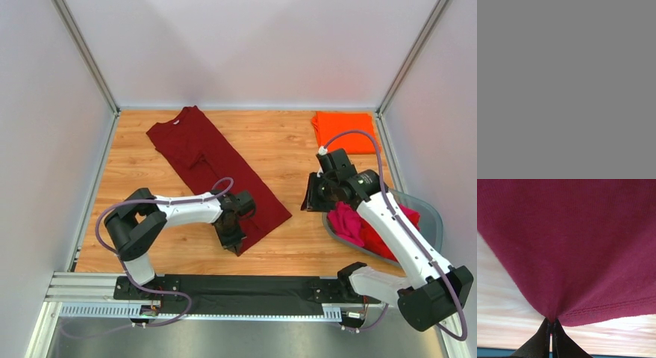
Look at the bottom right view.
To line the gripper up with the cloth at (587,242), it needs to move 2 centimetres to the right.
